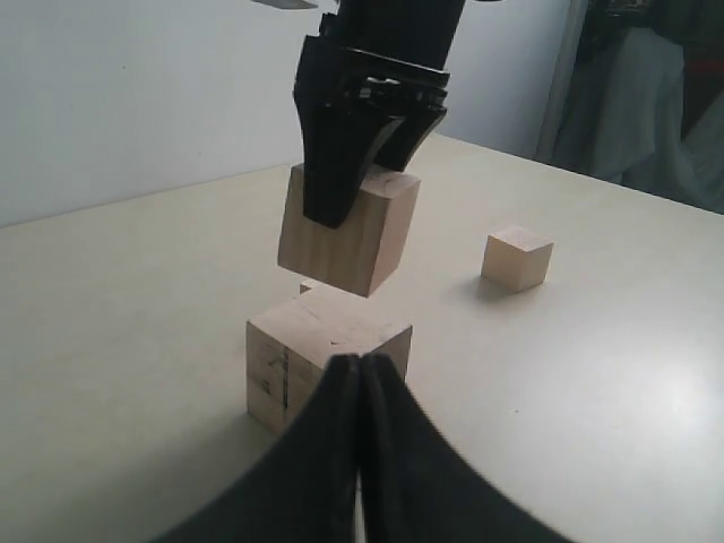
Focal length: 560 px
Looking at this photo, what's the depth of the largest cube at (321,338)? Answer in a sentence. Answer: From the lens, the largest cube at (321,338) is about 14.0 inches away.
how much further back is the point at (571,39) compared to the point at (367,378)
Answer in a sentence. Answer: From the viewpoint, the point at (571,39) is farther than the point at (367,378) by approximately 51.2 inches.
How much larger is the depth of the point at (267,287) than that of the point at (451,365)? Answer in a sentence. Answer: The front-to-back separation from the point at (451,365) back to the point at (267,287) is 3.6 inches.
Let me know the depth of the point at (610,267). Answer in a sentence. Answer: The depth of the point at (610,267) is 25.5 inches.
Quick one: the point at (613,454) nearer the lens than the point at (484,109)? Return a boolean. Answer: True
